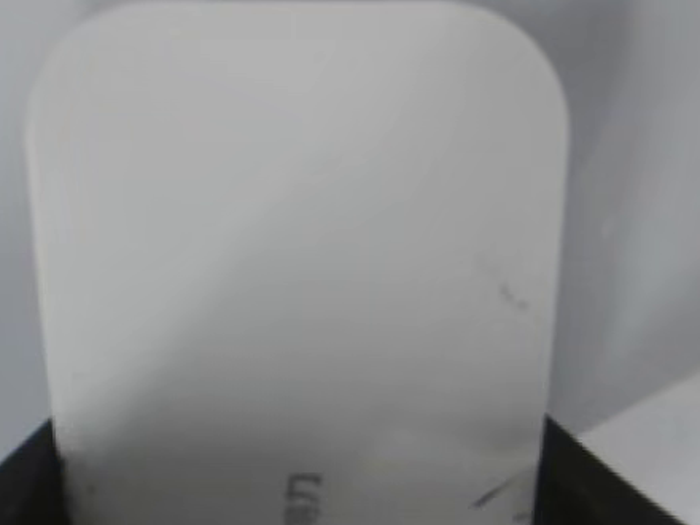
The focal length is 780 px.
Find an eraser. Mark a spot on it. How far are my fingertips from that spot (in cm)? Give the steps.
Where the fingertips would meet: pixel (298, 454), depth ≈ 12.1 cm
Eraser: pixel (303, 303), depth ≈ 9.2 cm
Forward = object depth - fingertip depth = 9.2 - 12.1 = -2.9 cm
Right of the fingertips ≈ 0.1 cm
Down from the fingertips ≈ -2.4 cm
Straight-line distance = √(forward² + right² + down²) = √((-2.9)² + 0.1² + (-2.4)²) = 3.8 cm
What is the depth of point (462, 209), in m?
0.088
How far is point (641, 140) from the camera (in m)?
0.108
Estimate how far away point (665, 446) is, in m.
0.126
